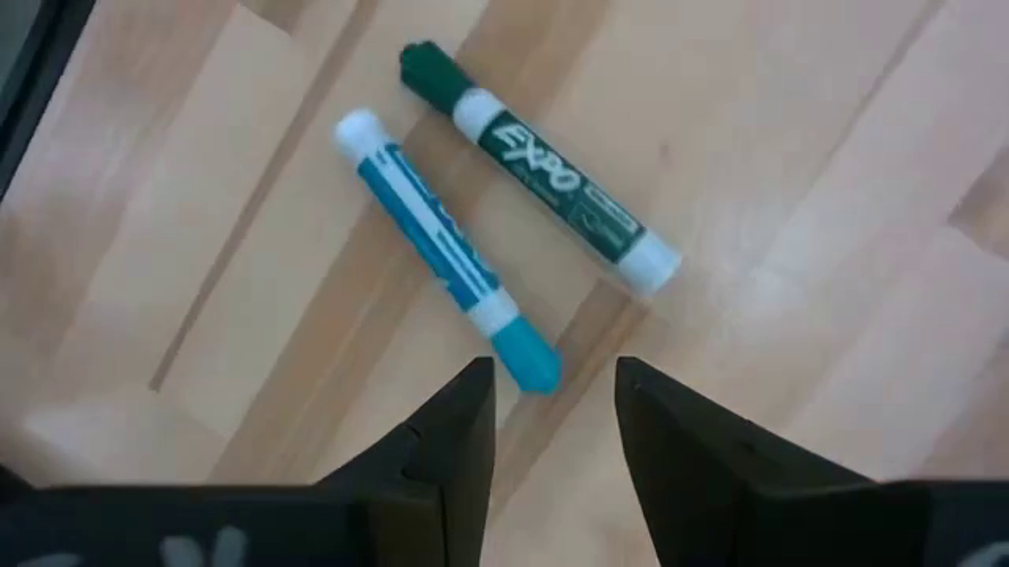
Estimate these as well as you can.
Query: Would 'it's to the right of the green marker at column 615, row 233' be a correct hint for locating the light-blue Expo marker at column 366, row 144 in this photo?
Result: no
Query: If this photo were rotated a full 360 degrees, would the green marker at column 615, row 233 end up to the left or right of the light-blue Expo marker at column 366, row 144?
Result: right
